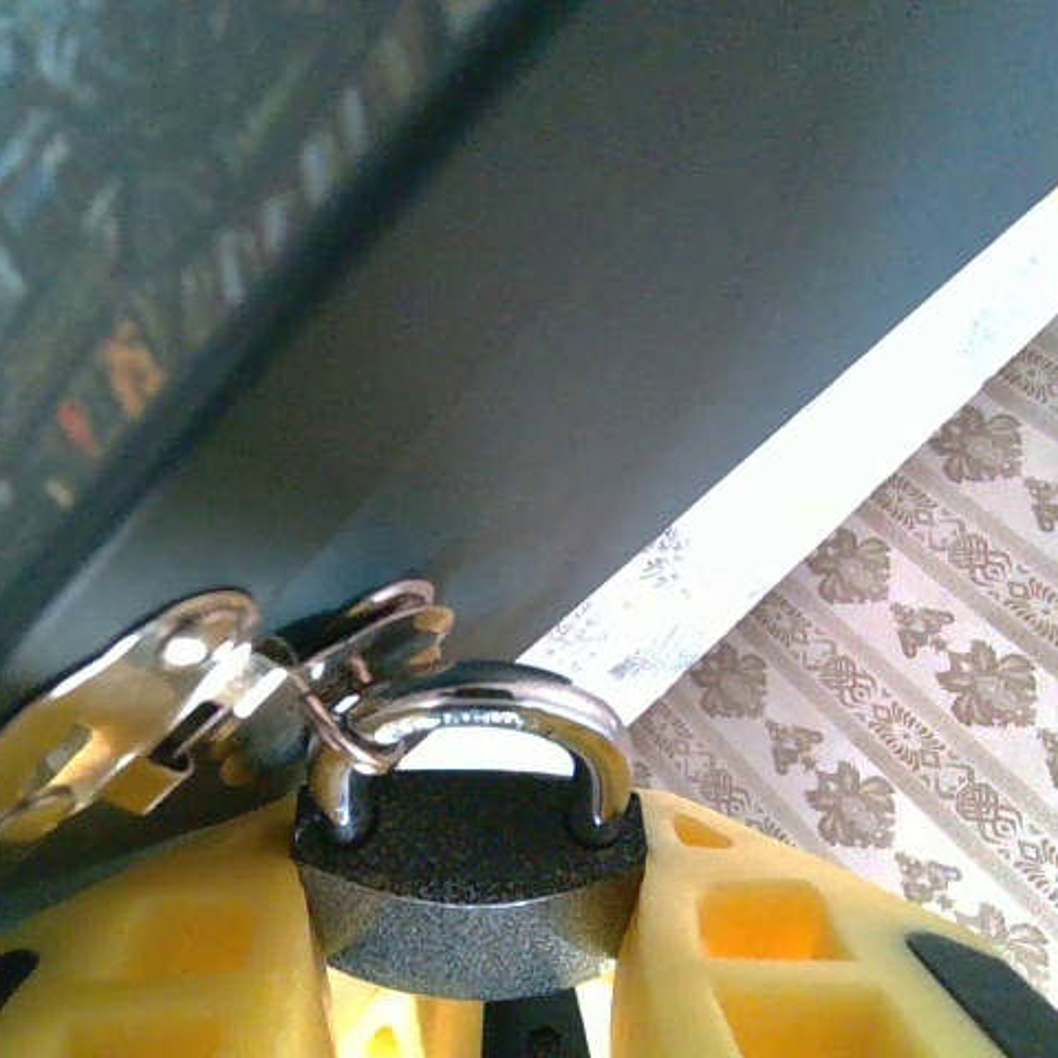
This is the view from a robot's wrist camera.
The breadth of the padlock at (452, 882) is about 3.2 centimetres.
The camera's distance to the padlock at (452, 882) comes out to 7.1 centimetres.
